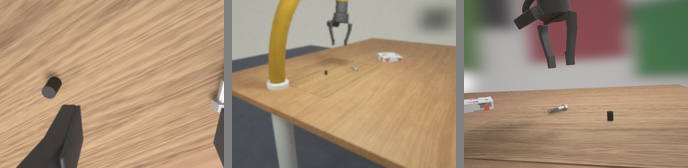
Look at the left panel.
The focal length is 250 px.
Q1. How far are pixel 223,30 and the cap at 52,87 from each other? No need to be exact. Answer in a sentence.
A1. It's about 17 cm.

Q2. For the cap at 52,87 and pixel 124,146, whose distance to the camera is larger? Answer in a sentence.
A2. Pixel 124,146, it's more distant.

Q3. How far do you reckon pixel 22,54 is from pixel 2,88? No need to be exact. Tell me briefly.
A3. About 5 cm.

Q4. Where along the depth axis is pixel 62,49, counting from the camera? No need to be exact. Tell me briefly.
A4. Maybe 26 cm.

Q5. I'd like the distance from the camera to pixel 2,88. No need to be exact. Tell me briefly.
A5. Looks like 29 cm.

